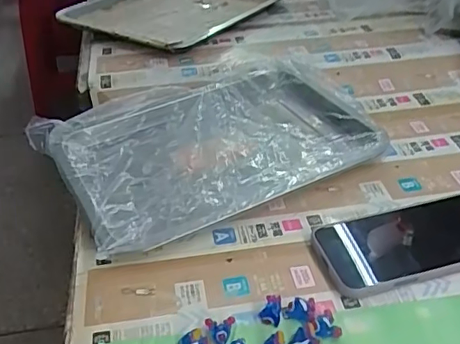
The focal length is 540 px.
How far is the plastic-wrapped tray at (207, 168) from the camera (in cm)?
55.6
